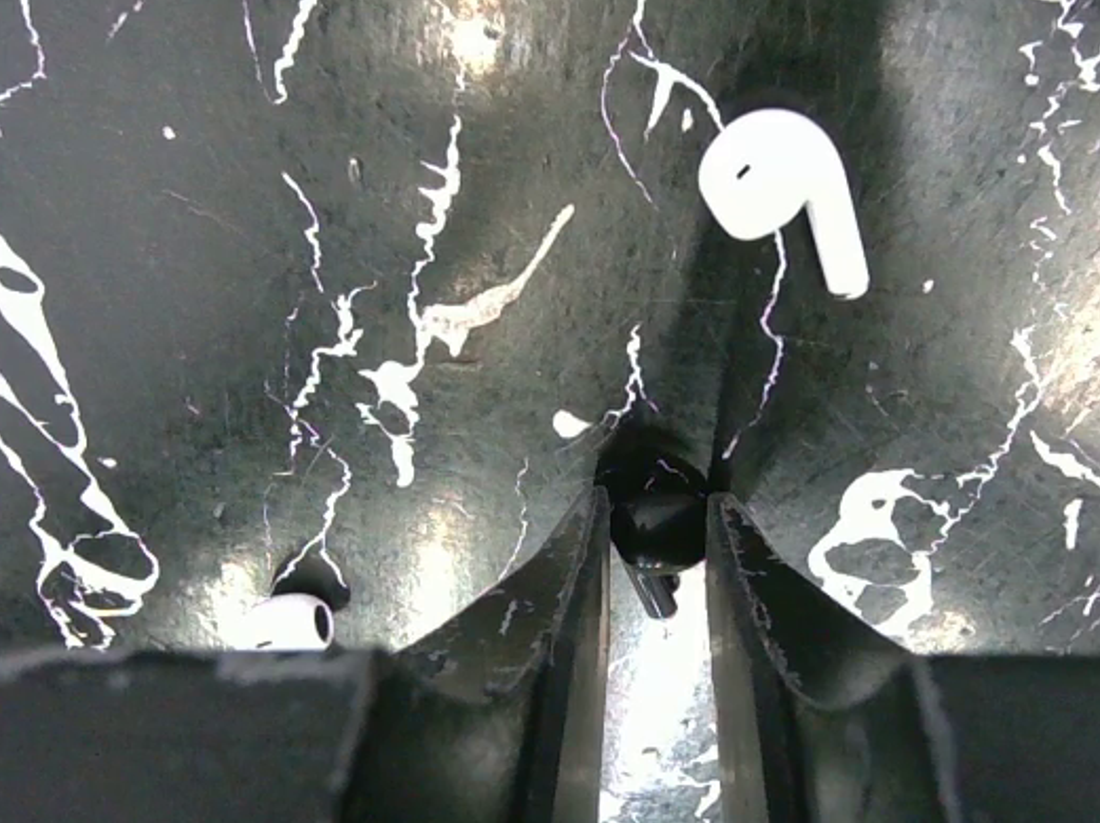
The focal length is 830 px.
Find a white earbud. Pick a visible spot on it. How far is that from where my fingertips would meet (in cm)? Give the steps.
Where the fingertips would meet: at (659, 509), depth ≈ 14.9 cm
White earbud: at (771, 165), depth ≈ 10.8 cm
Ahead = object depth − fingertip depth = 10.8 − 14.9 = -4.1 cm
Right of the fingertips ≈ 1.5 cm
Down from the fingertips ≈ -5.0 cm
Distance = √(ahead² + right² + down²) = √((-4.1)² + 1.5² + (-5.0)²) = 6.6 cm
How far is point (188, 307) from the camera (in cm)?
13.9
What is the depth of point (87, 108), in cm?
12.3
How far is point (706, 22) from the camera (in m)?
0.110
